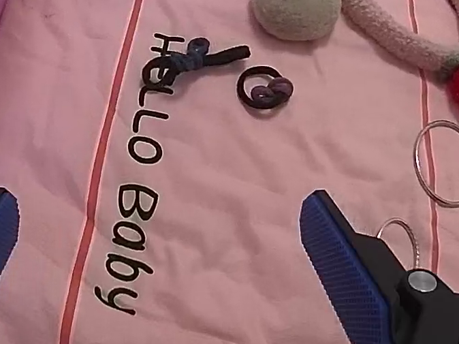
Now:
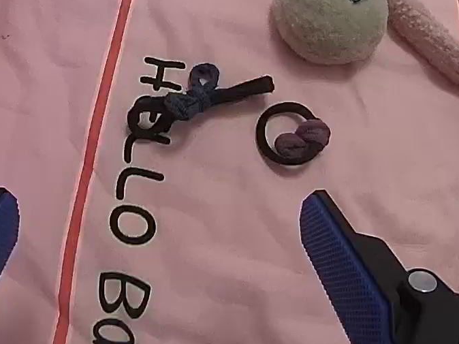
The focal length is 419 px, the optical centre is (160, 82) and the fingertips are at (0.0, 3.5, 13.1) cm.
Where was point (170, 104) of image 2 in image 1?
[175, 59]
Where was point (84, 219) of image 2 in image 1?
[108, 144]
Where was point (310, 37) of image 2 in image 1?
[277, 18]
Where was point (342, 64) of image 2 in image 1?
[304, 40]
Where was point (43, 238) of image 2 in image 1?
[76, 159]
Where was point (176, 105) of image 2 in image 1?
[179, 60]
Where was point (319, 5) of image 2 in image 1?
out of view
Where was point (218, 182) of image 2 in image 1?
[209, 121]
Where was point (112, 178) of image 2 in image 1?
[130, 116]
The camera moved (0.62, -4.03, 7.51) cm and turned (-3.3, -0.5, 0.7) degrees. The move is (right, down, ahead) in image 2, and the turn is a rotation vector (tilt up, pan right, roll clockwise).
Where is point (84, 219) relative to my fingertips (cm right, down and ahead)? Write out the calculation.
Match in image 1: (108, 144)
Lens distortion: small
With the camera's turn undone = (108, 144) rotated by (3.3, 0.5, -0.7) degrees = (113, 120)
Shift in y = 120 - 219 = -99 px
Pixels from centre = 120 - 82 = 38 px
Depth = (focal length * move down - pixels from centre * move ahead) / shift = (419 * (-4.03) - 38 * 7.51) / (-99) = (-1688.57 - 285.38) / (-99) = -1973.95 / (-99) = 19.9 cm
Right of the camera ~ -3.9 cm
Down from the camera ~ 6.8 cm
Offset = (right, down, depth) - fingertips = (-3.9, 6.8, 19.9) - (0.0, 3.5, 13.1) = (-3.9, 3.3, 6.8) cm
Between the fingers? no
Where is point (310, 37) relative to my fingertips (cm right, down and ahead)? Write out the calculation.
Match in image 1: (277, 18)
Lens distortion: small
With the camera's turn undone = (277, 18) rotated by (3.3, 0.5, -0.7) degrees = (281, -9)
Shift in y = -9 - 37 = -46 px
Pixels from centre = -9 - 82 = -91 px
Depth = (focal length * move down - pixels from centre * move ahead) / shift = (419 * (-4.03) - (-91) * 7.51) / (-46) = (-1688.57 - (-683.41)) / (-46) = -1005.16 / (-46) = 21.9 cm
Right of the camera ~ 8.3 cm
Down from the camera ~ -2.5 cm
Offset = (right, down, depth) - fingertips = (8.3, -2.5, 21.9) - (0.0, 3.5, 13.1) = (8.3, -6.0, 8.8) cm
Between the fingers? no
